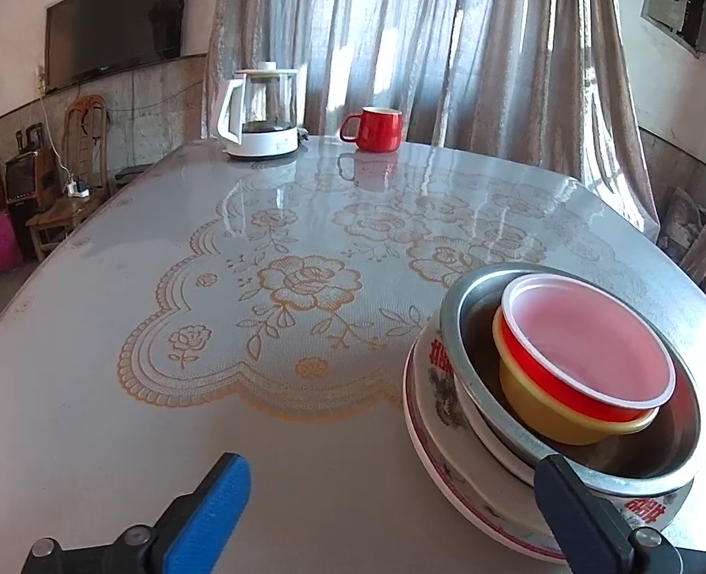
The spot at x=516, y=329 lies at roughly seventeen centimetres from the camera.
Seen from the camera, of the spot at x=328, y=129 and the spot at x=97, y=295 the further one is the spot at x=328, y=129.
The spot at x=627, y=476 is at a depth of fourteen centimetres.
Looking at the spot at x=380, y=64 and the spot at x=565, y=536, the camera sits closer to the spot at x=565, y=536.
